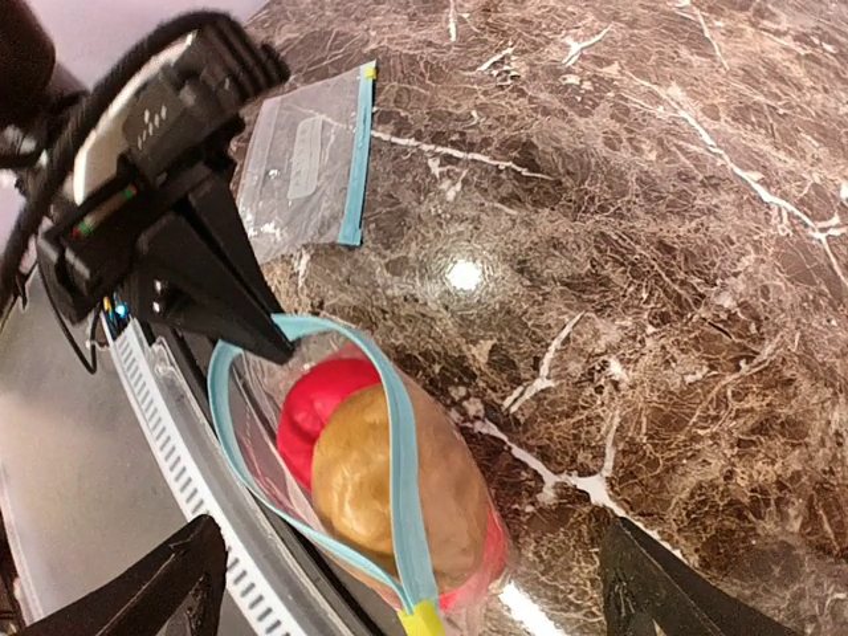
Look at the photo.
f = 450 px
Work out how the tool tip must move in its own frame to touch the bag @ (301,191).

9.3 cm to the left / 2.8 cm up / 30.8 cm forward

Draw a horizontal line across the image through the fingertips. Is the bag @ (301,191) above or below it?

above

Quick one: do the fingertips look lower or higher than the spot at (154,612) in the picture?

higher

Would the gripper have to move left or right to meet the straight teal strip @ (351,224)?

left

